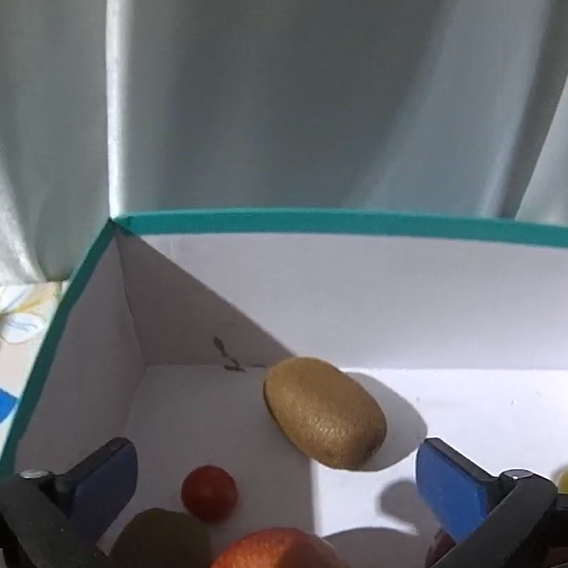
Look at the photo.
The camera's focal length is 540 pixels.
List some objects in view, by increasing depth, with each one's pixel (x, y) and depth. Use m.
red cherry tomato: [209, 493]; 0.240 m
brown kiwi: [330, 417]; 0.253 m

